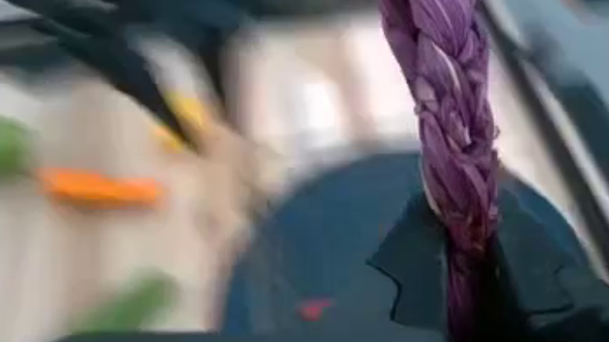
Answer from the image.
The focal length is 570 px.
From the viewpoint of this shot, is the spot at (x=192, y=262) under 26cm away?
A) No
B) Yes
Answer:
A
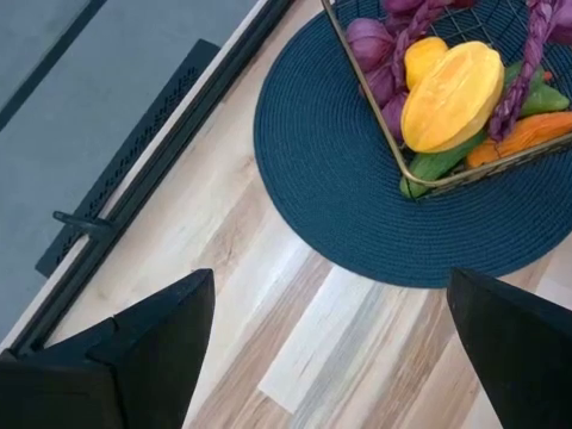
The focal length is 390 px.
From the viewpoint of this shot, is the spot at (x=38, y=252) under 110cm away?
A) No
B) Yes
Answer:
A
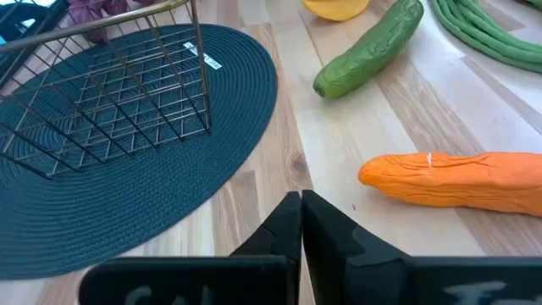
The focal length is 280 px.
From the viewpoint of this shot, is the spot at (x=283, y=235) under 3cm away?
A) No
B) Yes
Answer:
A
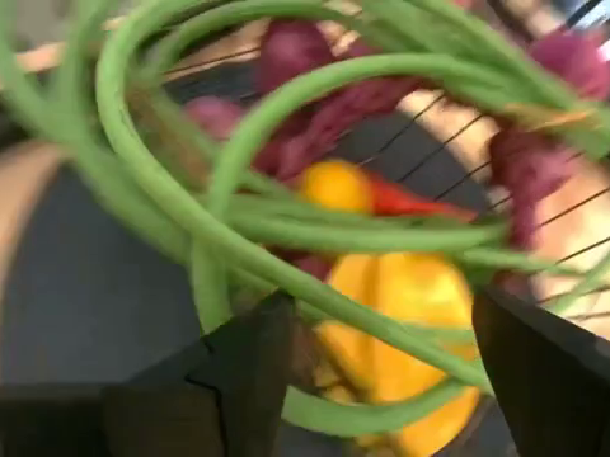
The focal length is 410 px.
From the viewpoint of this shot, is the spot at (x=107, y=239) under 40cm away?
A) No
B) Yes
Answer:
B
